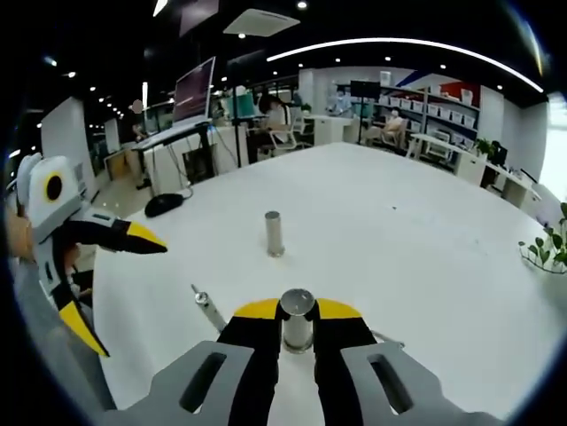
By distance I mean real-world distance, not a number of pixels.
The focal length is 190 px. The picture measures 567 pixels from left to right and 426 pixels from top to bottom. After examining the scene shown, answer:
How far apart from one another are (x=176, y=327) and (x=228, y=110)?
203.9cm

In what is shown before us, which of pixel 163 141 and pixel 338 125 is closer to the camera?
pixel 163 141

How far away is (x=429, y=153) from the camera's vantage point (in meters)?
2.952

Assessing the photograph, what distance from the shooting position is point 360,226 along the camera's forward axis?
31.8 centimetres

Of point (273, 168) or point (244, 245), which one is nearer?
point (244, 245)

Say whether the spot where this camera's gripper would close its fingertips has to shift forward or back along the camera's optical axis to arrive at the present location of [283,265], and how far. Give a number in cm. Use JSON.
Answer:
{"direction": "forward", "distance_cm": 12.3}

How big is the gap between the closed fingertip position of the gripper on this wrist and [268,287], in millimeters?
100

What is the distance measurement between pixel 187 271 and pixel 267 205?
210 millimetres

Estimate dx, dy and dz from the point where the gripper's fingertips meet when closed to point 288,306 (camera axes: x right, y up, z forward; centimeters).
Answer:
(-0.7, 0.9, -2.4)

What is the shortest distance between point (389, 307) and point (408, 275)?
0.066m

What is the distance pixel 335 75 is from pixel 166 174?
18.286 feet

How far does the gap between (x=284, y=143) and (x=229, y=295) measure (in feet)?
7.566

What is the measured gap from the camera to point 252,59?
131.9 cm

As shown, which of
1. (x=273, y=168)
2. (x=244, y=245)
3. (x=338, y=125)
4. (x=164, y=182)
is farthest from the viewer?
(x=338, y=125)

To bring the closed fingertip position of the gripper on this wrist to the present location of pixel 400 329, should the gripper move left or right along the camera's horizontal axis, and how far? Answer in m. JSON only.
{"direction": "right", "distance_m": 0.115}

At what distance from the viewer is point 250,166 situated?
616mm

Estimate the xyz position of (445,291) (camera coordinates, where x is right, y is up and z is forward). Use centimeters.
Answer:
(21.3, -10.5, 18.3)

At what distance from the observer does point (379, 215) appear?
350 mm

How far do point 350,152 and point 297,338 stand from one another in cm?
81.5

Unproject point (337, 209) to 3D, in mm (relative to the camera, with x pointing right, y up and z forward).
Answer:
(89, 16, 370)

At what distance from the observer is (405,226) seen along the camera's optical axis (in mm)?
314

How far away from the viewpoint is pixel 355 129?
3487 mm

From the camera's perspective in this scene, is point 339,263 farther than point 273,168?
No

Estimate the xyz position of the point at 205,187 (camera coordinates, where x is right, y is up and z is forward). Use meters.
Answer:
(-0.244, 0.081, 0.479)

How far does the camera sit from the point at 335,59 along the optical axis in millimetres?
4056

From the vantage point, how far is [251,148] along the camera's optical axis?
7.163 ft

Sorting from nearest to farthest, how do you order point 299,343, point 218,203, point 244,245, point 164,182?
point 299,343, point 244,245, point 218,203, point 164,182
